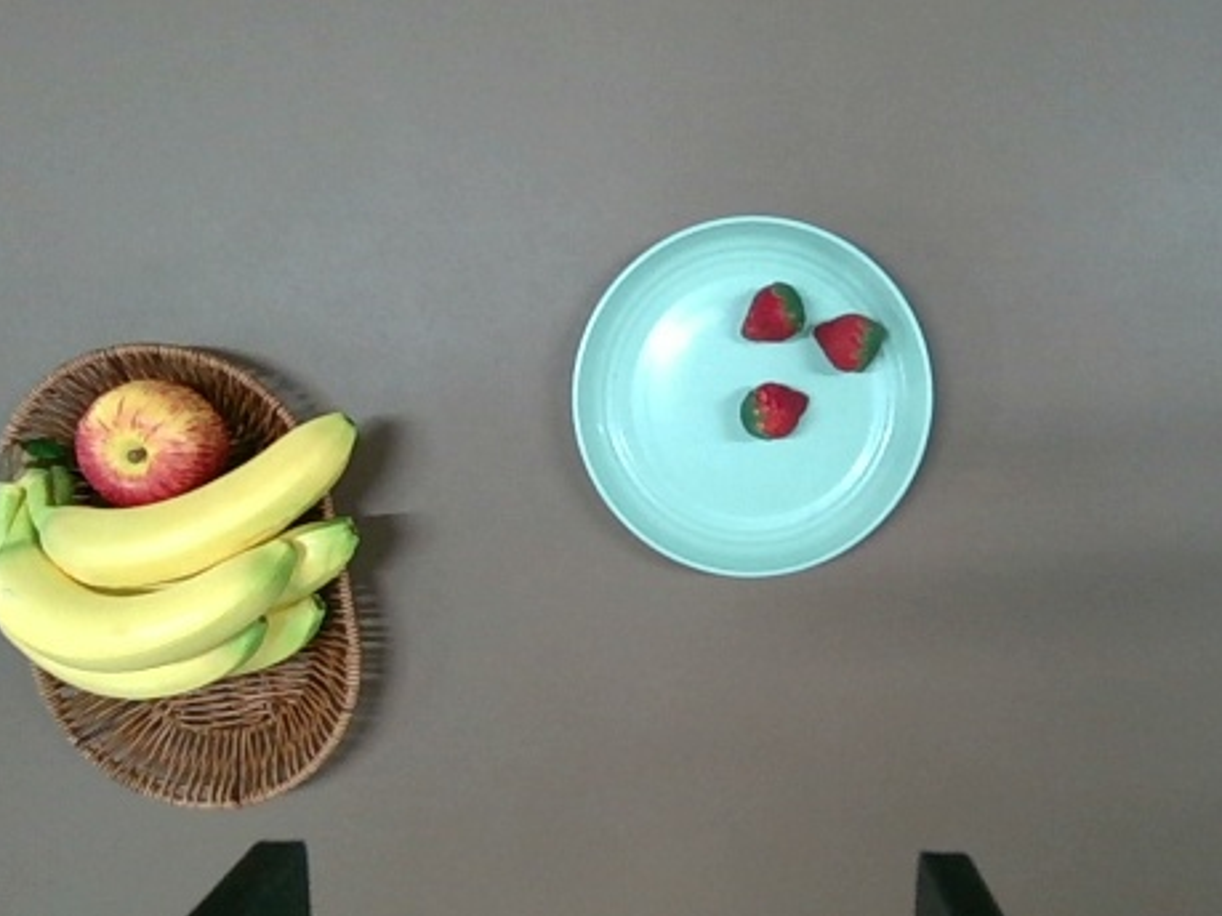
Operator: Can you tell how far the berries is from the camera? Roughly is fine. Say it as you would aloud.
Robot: Fifty-five centimetres
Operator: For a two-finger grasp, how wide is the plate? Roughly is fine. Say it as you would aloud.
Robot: Twenty centimetres
